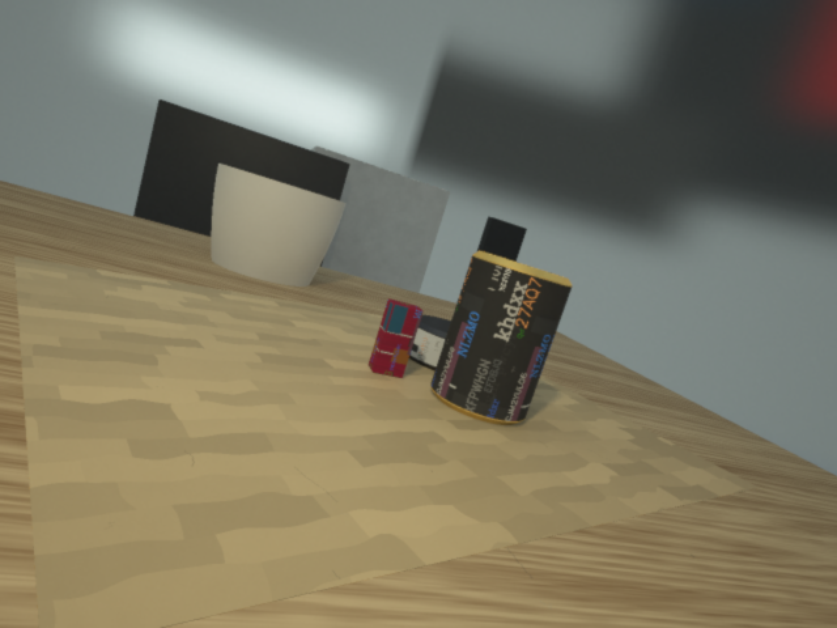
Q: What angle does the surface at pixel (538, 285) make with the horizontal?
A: 90 deg.
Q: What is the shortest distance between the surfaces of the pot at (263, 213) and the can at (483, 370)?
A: 11.1 inches.
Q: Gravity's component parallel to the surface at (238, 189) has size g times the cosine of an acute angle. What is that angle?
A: 5 deg.
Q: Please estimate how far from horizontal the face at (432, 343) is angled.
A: 90 deg.
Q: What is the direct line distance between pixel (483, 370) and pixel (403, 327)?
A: 2.9 inches.
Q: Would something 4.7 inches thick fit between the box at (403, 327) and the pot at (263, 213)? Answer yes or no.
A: Yes.
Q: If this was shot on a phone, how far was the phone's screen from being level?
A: 81 deg.
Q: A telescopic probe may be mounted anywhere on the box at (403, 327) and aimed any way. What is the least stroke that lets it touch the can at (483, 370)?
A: 0.9 inches.
